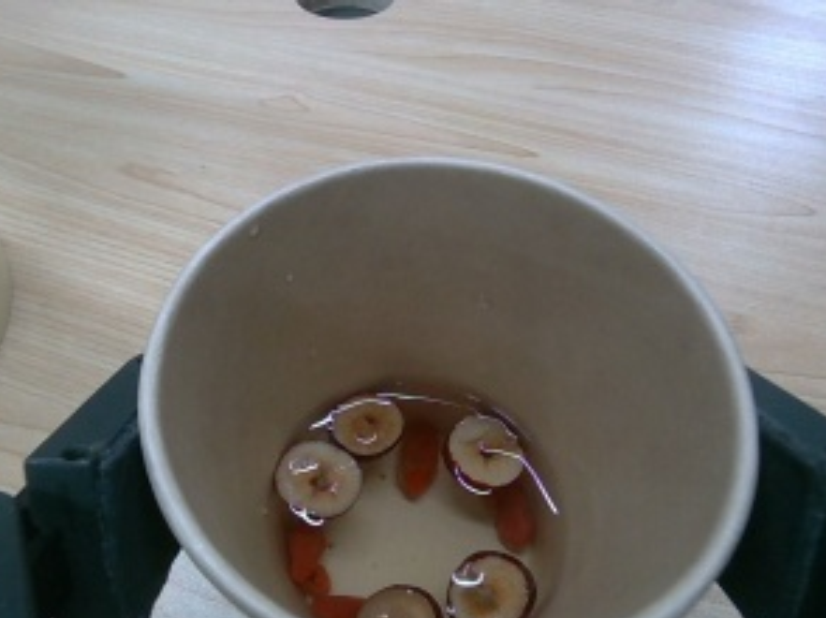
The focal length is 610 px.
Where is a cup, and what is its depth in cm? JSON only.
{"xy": [442, 273], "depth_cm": 10.1}
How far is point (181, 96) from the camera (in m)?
0.25
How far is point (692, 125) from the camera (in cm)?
24.3
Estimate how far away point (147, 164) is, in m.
0.22
